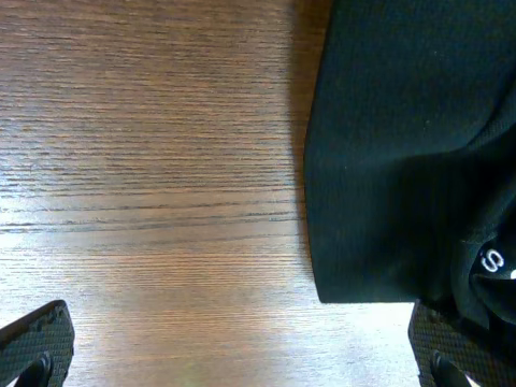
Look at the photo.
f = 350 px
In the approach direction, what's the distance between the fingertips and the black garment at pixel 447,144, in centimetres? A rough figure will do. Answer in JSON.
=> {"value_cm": 6}
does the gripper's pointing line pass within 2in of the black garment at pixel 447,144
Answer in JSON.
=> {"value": false}
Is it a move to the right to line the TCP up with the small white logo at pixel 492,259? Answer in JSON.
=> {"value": true}
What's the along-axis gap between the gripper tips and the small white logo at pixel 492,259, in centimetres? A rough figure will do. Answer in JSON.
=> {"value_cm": 5}
